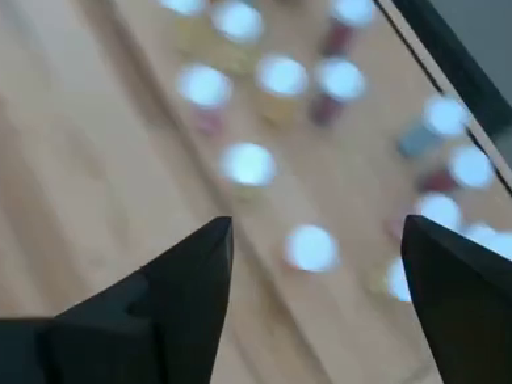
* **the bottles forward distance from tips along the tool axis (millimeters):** 168
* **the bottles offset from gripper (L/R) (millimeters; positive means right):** -14
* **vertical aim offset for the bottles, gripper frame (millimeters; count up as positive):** 10
